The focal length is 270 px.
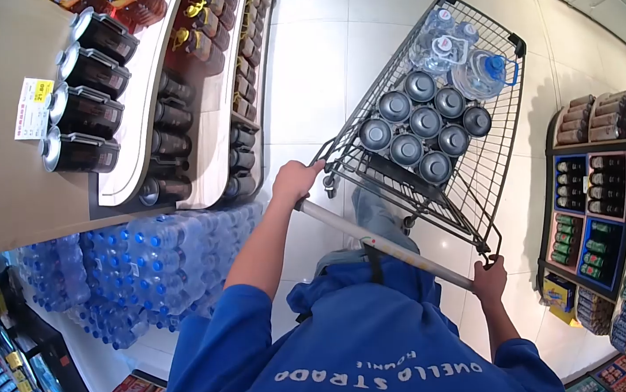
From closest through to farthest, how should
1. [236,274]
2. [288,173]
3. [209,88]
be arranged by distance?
[236,274], [288,173], [209,88]

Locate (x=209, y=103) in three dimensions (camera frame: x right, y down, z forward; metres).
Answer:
(-0.430, -0.376, 1.015)

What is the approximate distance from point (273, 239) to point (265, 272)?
0.185 feet

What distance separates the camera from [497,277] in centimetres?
49.1

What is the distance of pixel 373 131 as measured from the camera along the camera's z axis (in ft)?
2.578

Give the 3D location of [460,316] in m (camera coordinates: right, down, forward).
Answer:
(0.932, 0.783, 1.437)

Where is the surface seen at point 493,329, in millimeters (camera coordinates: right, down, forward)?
(371, 285, 426)

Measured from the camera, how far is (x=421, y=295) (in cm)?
54.5

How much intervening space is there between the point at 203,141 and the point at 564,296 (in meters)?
2.115

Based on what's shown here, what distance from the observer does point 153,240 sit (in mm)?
657

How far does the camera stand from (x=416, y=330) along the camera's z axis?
0.312 m

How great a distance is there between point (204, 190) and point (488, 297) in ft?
3.349

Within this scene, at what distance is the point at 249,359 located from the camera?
0.889 feet

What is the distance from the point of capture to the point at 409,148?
75.5 cm

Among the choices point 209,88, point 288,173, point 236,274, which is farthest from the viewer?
point 209,88

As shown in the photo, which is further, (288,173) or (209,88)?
(209,88)

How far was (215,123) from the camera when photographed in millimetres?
1016

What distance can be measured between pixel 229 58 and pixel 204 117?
0.268 meters

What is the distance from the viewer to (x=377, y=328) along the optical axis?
33.3 centimetres

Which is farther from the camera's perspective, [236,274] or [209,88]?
[209,88]

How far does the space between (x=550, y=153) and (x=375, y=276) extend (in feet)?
5.205

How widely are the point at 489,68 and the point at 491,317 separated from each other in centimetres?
67.6
